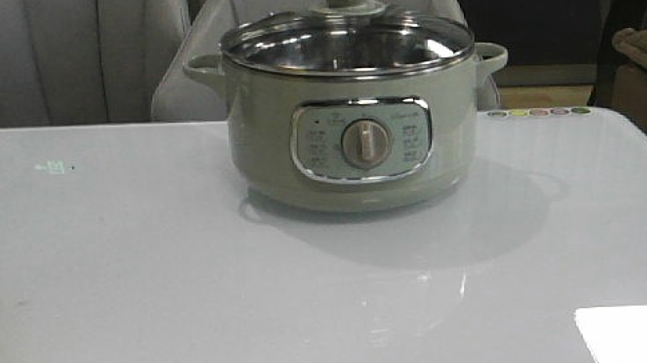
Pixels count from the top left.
[INFO] width of the electric pot located at (350, 95) in scene: 0.255 m
[INFO] depth at the electric pot located at (350, 95): 0.534 m
[INFO] camera-to-lid located at (353, 38) distance: 0.608 m
